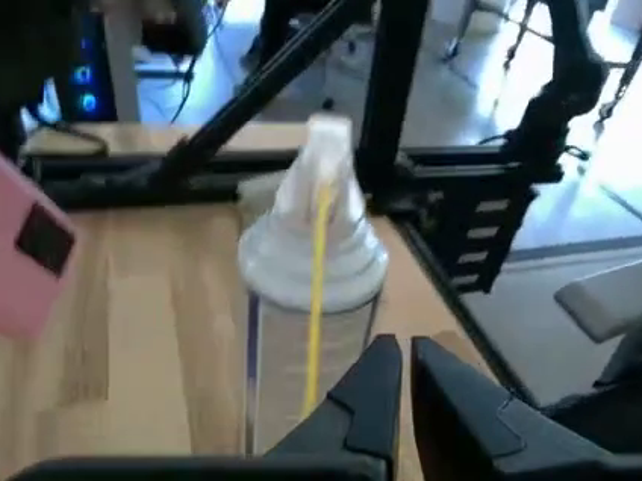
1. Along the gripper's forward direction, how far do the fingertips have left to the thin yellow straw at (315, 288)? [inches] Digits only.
2.9
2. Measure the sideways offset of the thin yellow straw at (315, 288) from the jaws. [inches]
1.1 to the left
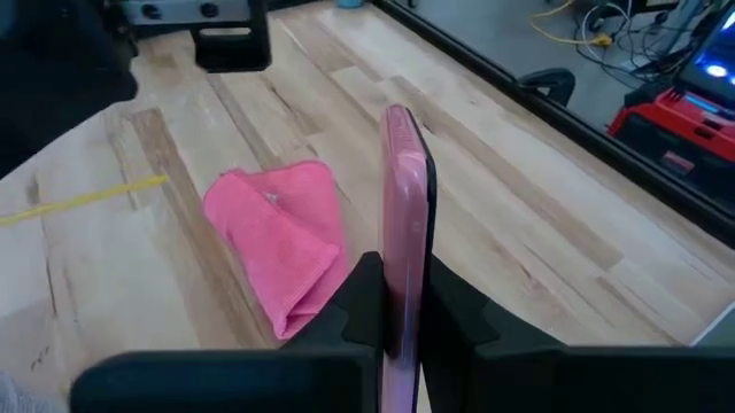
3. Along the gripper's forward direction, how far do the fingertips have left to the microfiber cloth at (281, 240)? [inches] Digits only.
6.8
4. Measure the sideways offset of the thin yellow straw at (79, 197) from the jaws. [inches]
11.5 to the left
